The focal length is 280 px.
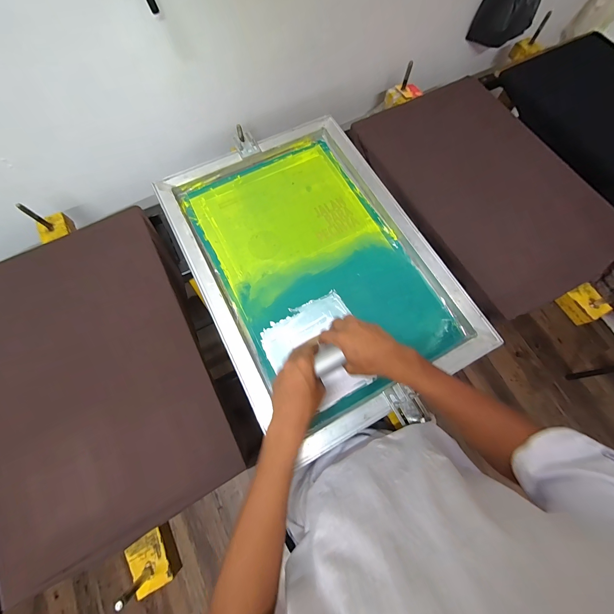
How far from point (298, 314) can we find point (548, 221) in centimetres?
62.7

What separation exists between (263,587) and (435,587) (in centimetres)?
19.7

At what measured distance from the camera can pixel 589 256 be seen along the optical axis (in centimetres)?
61.1

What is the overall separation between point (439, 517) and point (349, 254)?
1.541 feet

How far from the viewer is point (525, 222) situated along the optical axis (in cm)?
67.4

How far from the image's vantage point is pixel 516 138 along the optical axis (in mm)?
713

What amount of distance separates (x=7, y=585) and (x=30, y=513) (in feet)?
0.302

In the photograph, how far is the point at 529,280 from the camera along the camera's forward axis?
2.111ft

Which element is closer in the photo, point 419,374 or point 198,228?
point 419,374

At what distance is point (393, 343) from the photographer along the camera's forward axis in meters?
0.382

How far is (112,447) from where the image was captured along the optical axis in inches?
19.25

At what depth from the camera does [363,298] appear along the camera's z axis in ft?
1.907

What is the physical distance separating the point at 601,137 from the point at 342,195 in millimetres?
956

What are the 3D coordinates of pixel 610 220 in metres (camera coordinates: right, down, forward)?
(0.688, -0.196, 0.627)

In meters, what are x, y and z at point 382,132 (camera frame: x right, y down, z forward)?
(0.243, -0.563, 0.890)

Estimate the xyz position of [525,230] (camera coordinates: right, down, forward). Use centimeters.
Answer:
(53.2, -18.5, 67.3)

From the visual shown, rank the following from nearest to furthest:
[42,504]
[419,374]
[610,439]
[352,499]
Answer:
[352,499], [419,374], [42,504], [610,439]

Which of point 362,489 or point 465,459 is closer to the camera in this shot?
point 362,489

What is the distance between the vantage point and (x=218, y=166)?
0.652 meters

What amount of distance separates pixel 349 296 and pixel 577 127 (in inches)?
42.57

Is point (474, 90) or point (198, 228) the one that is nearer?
point (198, 228)

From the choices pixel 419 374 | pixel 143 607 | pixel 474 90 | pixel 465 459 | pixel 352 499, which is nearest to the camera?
pixel 352 499

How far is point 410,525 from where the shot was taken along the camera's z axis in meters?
0.255
